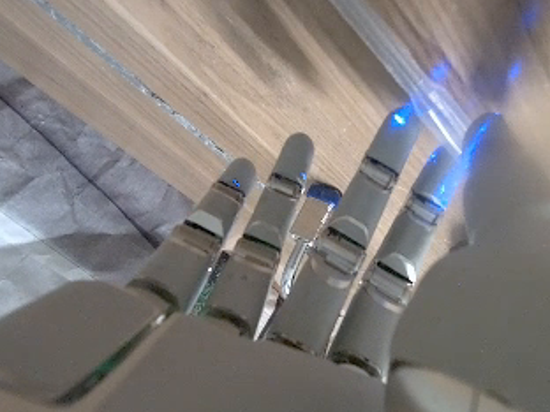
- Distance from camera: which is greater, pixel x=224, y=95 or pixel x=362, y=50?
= pixel x=224, y=95
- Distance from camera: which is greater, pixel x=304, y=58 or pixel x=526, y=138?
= pixel x=304, y=58
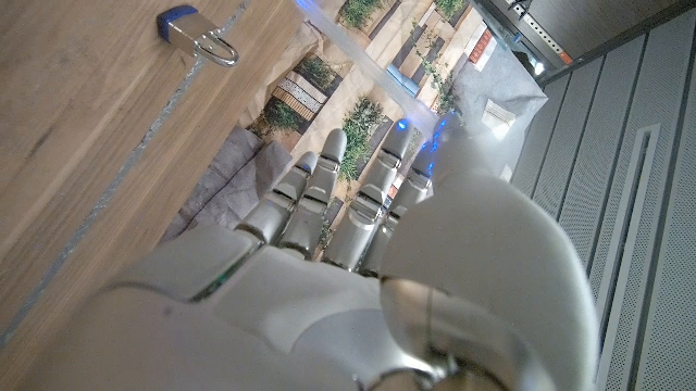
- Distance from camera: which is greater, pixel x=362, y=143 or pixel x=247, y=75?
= pixel x=362, y=143
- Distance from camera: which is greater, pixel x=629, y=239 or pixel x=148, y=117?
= pixel x=629, y=239
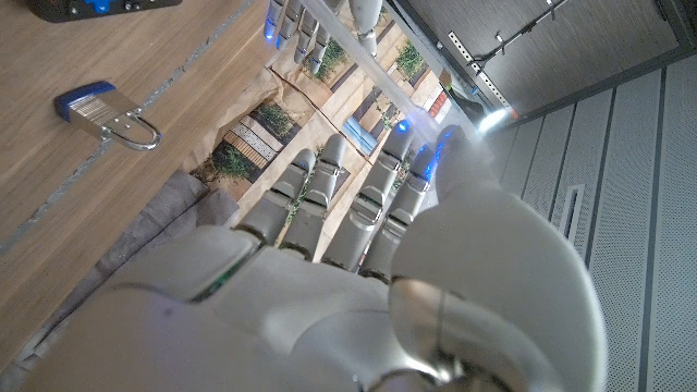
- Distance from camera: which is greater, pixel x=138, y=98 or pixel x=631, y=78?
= pixel x=631, y=78
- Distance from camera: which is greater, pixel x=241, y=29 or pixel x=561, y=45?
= pixel x=561, y=45
